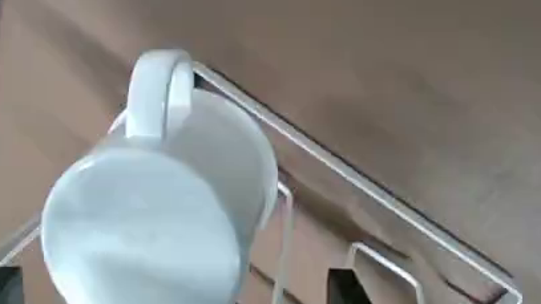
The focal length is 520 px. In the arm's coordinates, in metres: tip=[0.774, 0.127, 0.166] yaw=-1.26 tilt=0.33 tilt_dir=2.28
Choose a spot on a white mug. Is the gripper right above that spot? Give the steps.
White mug: at (157, 228)
Spot straight below the gripper: (178, 276)
Gap right in the image ≈ -0.006 m
Gap up in the image ≈ 0.015 m
Image right, in the arm's axes = (cos(yaw), sin(yaw)) = (cos(-1.26), sin(-1.26)) = (0.306, -0.952)
Image up, in the arm's axes = (-sin(yaw), cos(yaw)) = (0.952, 0.306)
Move = gap right × image right + gap up × image up = -0.006 × (0.306, -0.952) + 0.015 × (0.952, 0.306) = (0.012, 0.010) m
Target = tip + move = (0.774, 0.127) + (0.012, 0.010) = (0.786, 0.137) m
Distance to move = √(0.012² + 0.010²) = 0.016 m
Lined up (within 0.02 m)? 0.016 < 0.02, so yes
